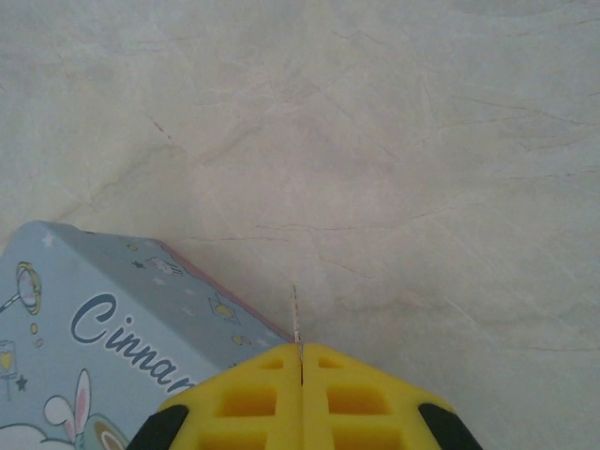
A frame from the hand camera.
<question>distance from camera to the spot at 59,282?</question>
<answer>About 14.3 cm</answer>
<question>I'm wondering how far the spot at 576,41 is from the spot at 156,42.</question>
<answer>About 23.4 cm</answer>
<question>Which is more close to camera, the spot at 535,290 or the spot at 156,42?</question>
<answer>The spot at 535,290</answer>
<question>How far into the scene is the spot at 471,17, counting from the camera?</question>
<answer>About 18.2 cm</answer>
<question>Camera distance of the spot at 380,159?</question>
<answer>About 18.7 cm</answer>
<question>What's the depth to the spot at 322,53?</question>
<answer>About 20.3 cm</answer>
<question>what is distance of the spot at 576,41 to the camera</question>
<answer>About 16.7 cm</answer>
